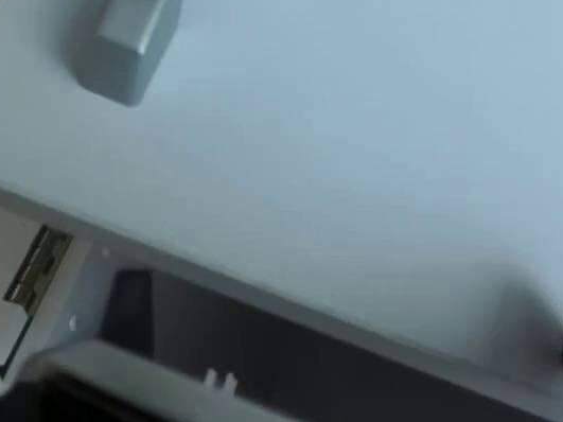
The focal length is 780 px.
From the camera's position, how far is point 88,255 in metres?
0.265

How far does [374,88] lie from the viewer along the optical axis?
0.191 m

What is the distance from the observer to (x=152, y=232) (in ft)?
0.527

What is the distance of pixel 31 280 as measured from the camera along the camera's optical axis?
0.261 metres

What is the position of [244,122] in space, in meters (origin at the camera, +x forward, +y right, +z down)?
(0.178, -0.009, -0.020)

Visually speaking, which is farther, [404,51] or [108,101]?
[404,51]

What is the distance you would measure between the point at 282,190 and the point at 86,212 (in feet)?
0.141

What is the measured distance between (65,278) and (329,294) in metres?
0.129

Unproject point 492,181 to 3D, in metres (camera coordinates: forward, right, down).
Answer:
(0.185, 0.048, -0.007)

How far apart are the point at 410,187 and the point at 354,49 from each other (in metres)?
0.040

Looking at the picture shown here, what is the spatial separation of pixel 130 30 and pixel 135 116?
0.78 inches

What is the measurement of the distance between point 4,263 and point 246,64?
0.131 m

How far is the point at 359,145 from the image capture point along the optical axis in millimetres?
182

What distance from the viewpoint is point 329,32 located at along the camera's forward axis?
19.6 centimetres

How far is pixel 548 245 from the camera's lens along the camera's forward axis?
0.180 m

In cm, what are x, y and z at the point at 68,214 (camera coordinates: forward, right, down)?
(15.9, -4.5, 0.1)

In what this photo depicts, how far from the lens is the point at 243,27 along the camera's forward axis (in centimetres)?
19.2

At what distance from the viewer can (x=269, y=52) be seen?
19.0cm

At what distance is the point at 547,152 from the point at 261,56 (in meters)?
0.073
